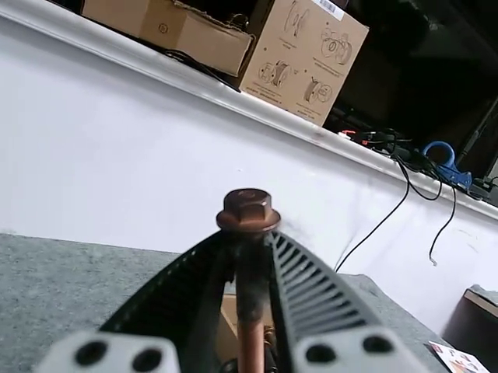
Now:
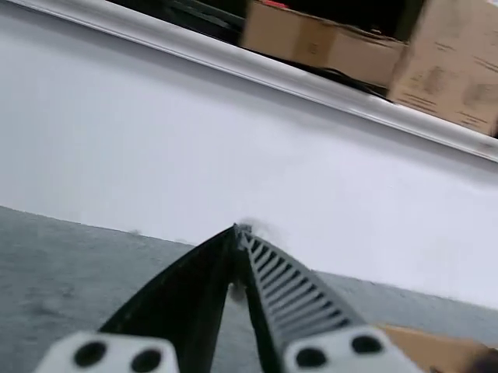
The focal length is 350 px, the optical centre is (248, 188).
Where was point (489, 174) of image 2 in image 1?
[322, 159]
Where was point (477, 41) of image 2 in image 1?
[313, 41]
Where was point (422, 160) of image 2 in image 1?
[268, 146]
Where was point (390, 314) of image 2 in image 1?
hidden
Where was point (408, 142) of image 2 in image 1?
[255, 129]
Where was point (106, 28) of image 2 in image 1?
out of view
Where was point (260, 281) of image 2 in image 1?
on the gripper
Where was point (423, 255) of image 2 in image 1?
hidden
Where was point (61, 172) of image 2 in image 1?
out of view
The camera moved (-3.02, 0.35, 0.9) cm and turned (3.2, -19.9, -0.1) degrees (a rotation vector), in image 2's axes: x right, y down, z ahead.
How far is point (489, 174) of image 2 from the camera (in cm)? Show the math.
Match in image 1: (322, 159)
Lens distortion: small
Corrected for the turn = (322, 159) rotated by (-3.2, 19.9, 0.1) degrees = (465, 176)
Shift in x = 465 - 489 = -24 px
Pixels from centre = 465 - 248 = 217 px
Depth = (focal length * move right - pixels from centre * move ahead) / shift = (350 * (-3.02) - 217 * 0.9) / (-24) = (-1057 - 195.3) / (-24) = -1252.3 / (-24) = 52.2 cm
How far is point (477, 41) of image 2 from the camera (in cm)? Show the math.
Match in image 1: (313, 41)
Lens distortion: small
Corrected for the turn = (313, 41) rotated by (-3.2, 19.9, 0.1) degrees = (450, 45)
Shift in x = 450 - 477 = -27 px
Pixels from centre = 450 - 248 = 202 px
Depth = (focal length * move right - pixels from centre * move ahead) / shift = (350 * (-3.02) - 202 * 0.9) / (-27) = (-1057 - 181.8) / (-27) = -1238.8 / (-27) = 45.9 cm
